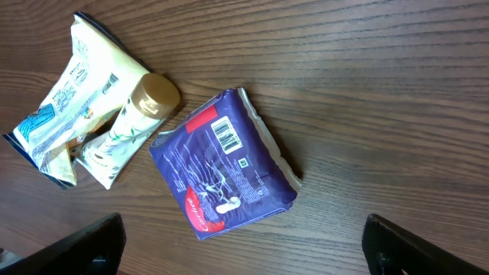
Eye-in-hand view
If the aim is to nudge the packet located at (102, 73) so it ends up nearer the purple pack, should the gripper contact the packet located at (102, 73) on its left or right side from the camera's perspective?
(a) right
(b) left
(b) left
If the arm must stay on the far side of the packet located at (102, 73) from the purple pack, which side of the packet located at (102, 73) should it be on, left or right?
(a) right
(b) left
(b) left
